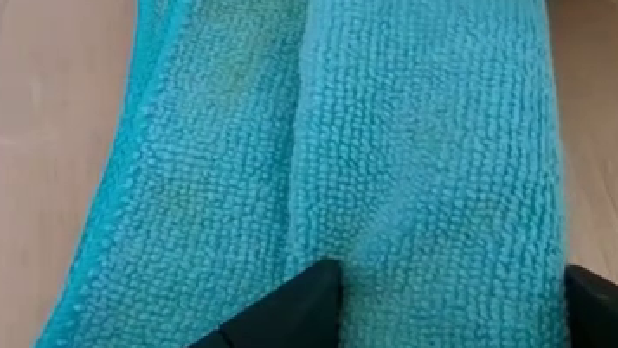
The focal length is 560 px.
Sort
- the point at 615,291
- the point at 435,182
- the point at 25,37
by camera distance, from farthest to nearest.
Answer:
the point at 25,37, the point at 435,182, the point at 615,291

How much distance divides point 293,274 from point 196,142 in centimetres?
3.8

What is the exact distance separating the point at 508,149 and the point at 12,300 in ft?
0.329

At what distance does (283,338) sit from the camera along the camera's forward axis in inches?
2.88

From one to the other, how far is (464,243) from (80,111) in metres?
0.092

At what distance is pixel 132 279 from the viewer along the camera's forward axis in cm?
11.4

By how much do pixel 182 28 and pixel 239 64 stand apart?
0.059 feet

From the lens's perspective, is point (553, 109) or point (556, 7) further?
point (556, 7)

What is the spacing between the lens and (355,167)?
0.369 feet

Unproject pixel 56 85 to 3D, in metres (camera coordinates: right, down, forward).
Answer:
(-0.058, -0.020, 0.142)

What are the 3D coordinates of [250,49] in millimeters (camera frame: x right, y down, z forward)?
(-13, -29, 136)

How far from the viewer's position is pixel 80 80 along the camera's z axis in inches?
5.58

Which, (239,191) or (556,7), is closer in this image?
(239,191)

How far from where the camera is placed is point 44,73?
0.473 ft

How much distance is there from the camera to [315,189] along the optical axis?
0.367ft

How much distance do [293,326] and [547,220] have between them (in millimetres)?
52

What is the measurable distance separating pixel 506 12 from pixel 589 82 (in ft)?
0.093

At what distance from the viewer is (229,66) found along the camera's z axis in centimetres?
13.5

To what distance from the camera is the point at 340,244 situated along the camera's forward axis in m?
0.107

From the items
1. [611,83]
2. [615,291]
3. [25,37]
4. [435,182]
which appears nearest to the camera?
[615,291]

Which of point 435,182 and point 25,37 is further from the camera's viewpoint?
point 25,37

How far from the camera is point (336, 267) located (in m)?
0.103

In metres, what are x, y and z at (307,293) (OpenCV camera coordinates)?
(0.000, 0.019, 0.089)
